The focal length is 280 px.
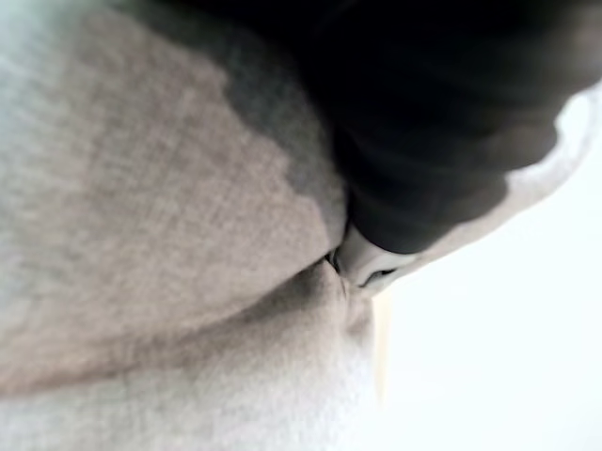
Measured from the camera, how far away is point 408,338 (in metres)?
0.86

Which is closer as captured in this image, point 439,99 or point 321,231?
point 439,99

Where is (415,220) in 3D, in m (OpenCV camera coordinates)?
(0.026, -0.003, 0.070)

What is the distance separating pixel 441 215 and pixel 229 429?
0.246 ft

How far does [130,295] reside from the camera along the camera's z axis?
0.06m

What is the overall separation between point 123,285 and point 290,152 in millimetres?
48

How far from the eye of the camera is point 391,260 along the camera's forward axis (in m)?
0.08

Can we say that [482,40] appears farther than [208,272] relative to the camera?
No

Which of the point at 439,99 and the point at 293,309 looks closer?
the point at 439,99

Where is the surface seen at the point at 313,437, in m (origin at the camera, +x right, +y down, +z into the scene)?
(0.001, 0.057, 0.079)

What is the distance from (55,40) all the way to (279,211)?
4.9 centimetres

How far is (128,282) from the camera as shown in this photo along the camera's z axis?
0.06 meters

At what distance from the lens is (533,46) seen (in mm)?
42

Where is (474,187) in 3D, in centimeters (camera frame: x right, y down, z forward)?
(3.8, -1.0, 6.5)

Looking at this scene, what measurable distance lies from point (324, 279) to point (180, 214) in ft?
0.14

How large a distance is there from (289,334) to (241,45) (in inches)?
2.72

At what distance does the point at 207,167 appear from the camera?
6.0 centimetres

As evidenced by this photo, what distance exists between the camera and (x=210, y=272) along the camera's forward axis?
0.07 m

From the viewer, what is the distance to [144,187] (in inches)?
2.23

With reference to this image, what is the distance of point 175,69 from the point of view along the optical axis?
0.05m

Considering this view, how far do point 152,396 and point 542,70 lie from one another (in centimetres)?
10.0
